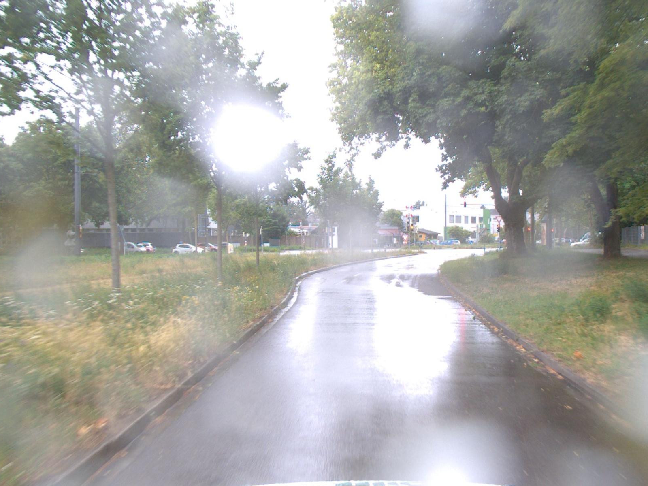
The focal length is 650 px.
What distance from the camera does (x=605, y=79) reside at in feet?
36.3

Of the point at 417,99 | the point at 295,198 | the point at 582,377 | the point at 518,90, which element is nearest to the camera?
the point at 582,377

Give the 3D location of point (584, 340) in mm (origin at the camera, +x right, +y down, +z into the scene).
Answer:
(3628, 1289, 8959)

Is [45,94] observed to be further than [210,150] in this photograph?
No

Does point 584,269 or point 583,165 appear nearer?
point 583,165

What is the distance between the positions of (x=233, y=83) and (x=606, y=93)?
928 cm

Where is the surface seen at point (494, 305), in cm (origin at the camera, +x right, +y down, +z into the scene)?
(372, 131, 1414)

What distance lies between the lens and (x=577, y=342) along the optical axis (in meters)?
8.92

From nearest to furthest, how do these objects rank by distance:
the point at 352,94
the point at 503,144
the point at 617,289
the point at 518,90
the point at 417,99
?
the point at 617,289 → the point at 518,90 → the point at 503,144 → the point at 417,99 → the point at 352,94

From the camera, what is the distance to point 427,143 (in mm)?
22648

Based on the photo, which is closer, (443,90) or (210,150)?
(210,150)

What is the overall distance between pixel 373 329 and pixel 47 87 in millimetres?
6215

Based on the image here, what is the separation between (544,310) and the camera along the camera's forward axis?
12184 mm

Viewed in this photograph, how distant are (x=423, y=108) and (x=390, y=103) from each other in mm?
1725

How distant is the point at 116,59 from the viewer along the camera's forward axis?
9.47m

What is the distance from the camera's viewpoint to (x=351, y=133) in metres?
28.7

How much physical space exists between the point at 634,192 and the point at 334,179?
104ft

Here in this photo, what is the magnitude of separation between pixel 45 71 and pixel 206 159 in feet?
21.0

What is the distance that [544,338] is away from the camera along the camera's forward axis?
918cm

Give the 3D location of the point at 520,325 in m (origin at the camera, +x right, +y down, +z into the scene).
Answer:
(3.32, 1.33, 10.90)

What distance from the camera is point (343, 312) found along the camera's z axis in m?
14.3

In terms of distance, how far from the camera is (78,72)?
380 inches

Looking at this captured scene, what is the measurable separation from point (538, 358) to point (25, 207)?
6502 centimetres
